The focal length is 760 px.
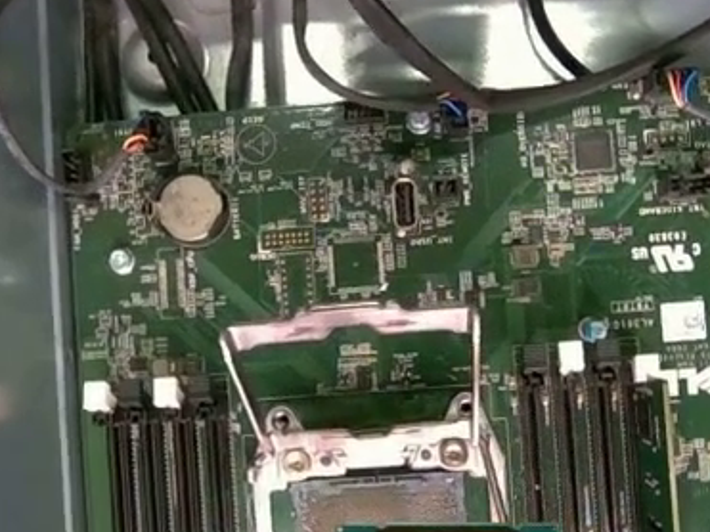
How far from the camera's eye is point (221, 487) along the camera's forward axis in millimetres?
226

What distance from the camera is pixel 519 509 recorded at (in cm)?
21.9

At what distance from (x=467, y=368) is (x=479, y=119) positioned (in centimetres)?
7.6

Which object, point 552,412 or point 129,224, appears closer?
point 552,412

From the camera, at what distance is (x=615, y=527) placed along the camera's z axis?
8.44 inches

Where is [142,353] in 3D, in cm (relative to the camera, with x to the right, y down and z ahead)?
(-6.5, 2.7, 23.5)

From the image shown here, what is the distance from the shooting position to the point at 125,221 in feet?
0.783

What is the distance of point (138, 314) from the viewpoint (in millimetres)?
236

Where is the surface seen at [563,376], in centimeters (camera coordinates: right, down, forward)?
(5.9, 3.1, 21.1)

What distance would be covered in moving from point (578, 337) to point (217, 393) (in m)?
0.109

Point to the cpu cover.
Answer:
(349, 324)

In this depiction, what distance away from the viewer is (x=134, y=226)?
0.782 ft

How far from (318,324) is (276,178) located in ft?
0.252

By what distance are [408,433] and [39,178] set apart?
0.126m

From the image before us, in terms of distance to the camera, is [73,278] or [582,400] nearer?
[582,400]

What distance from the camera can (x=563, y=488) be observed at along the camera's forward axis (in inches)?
8.52

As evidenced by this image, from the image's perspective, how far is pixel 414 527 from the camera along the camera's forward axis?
152 millimetres
